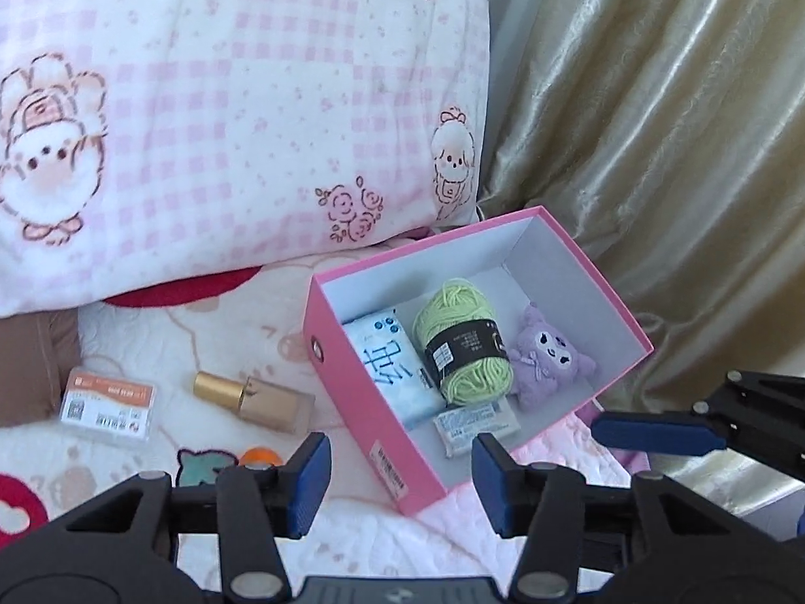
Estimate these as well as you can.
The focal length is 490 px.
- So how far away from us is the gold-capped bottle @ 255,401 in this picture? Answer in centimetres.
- 41.8cm.
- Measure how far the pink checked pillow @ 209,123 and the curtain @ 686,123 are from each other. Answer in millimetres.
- About 651mm.
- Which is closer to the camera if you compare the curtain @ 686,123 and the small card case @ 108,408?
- The small card case is nearer.
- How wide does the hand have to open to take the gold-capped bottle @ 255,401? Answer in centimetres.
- Somewhere near 4.0cm.
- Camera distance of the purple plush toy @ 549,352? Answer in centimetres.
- I'd say 51.3cm.
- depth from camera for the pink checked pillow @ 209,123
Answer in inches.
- 15.4in from the camera.
